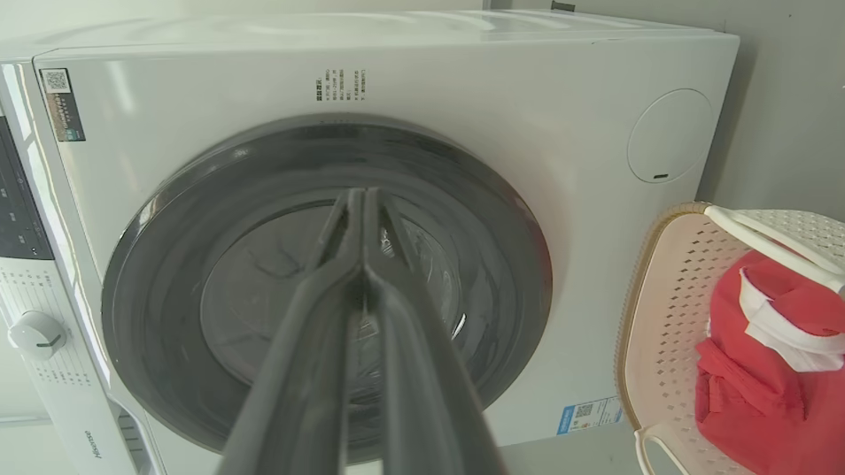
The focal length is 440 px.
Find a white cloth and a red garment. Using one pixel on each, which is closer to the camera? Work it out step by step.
White cloth: at (810, 352), depth ~ 32.5 cm
Red garment: at (791, 420), depth ~ 36.3 cm
Comparison: 32.5 < 36.3
Closer: white cloth
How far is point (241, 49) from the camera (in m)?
0.40
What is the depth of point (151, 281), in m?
0.44
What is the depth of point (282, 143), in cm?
40.8
